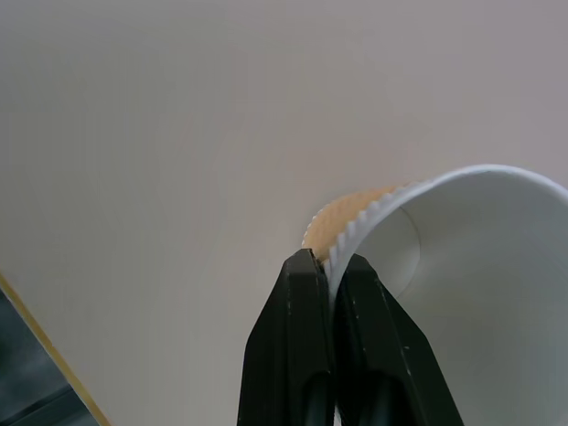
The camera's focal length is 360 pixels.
(1) For this image, determine the depth of pixel (354,122). Report lengths in cm. Format: JSON
Solution: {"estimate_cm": 17.6}
(2) For this image, determine the depth of pixel (358,78). Report lengths in cm. Format: JSON
Solution: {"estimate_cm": 17.4}
(3) For this image, determine the depth of pixel (59,293). Report lengths in cm. Format: JSON
Solution: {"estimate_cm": 16.1}
(4) For this image, determine the depth of pixel (242,207). Report lengths in cm. Format: JSON
Solution: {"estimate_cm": 17.0}
(5) For this image, determine the depth of pixel (257,194). Report lengths in cm. Format: JSON
Solution: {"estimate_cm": 17.1}
(6) For this image, determine the depth of pixel (426,290). Report lengths in cm. Format: JSON
Solution: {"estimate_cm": 13.7}
(7) What's the range from the camera to pixel (330,408), in cm? Format: JSON
Solution: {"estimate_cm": 5.7}
